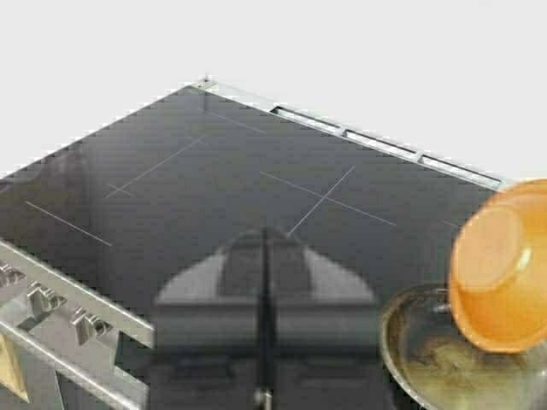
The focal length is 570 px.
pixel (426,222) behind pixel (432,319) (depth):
15.2 cm.
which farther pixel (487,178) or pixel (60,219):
Pixel (487,178).
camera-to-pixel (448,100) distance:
87.3 cm.
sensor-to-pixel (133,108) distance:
96.1 cm.
